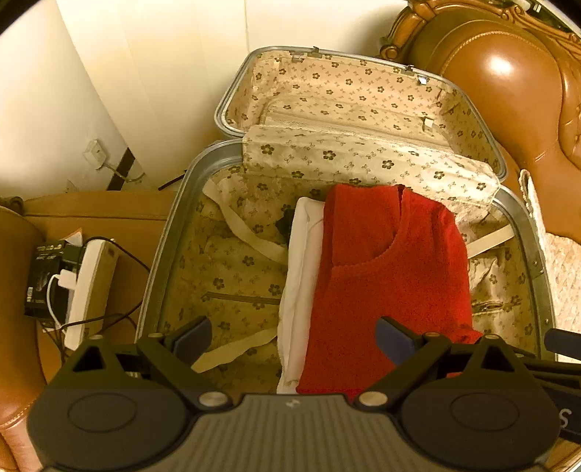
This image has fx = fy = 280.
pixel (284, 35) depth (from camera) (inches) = 27.6
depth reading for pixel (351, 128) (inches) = 19.9
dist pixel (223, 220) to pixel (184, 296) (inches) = 4.9
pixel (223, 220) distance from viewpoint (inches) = 15.0
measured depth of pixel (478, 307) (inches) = 13.2
